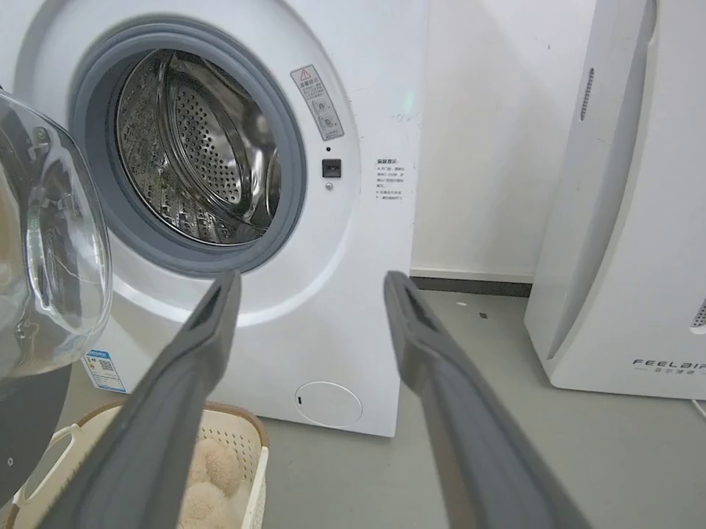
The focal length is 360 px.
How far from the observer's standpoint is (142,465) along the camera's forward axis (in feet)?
0.182

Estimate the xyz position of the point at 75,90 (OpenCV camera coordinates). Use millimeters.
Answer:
(-357, -227, 414)

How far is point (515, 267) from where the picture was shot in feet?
3.301

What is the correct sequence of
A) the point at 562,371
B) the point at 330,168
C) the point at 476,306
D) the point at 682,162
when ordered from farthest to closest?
the point at 476,306 > the point at 562,371 > the point at 682,162 > the point at 330,168

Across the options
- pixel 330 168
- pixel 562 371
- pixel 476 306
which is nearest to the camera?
pixel 330 168

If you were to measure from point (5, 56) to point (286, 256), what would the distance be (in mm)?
442

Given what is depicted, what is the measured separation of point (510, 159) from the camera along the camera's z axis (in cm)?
88.3

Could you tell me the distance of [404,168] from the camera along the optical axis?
1.315ft

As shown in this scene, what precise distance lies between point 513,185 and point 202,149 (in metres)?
0.746

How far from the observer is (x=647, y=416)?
0.706 metres

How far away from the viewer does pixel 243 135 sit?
0.791 meters

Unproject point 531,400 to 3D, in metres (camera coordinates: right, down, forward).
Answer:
(0.341, 0.263, 0.740)

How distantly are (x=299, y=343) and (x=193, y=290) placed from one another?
185mm

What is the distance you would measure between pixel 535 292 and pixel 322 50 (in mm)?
712

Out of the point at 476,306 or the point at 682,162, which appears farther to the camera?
the point at 476,306

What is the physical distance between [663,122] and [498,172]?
16.28 inches

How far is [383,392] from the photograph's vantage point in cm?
57.3

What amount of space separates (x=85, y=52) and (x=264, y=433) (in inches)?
21.20

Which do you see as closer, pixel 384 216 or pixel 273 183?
pixel 384 216

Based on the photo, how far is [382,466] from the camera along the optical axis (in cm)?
60.9

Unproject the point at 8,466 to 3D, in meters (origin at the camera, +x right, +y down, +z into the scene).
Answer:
(-0.301, 0.179, 0.271)

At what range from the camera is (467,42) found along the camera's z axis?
0.789 metres
